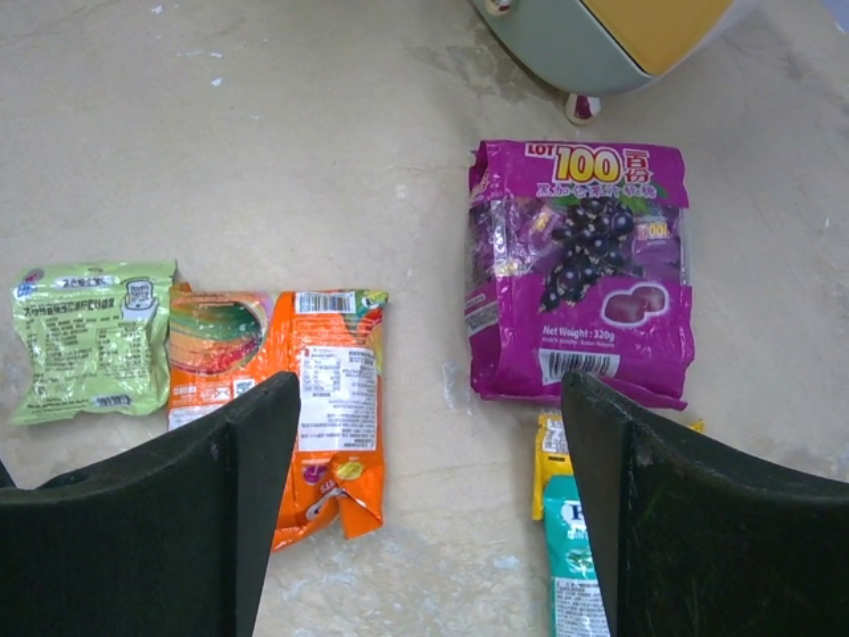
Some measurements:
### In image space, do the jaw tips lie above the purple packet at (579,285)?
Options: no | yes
no

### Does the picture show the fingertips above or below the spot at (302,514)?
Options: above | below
above

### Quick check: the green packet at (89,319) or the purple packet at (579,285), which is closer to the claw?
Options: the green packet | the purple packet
the purple packet

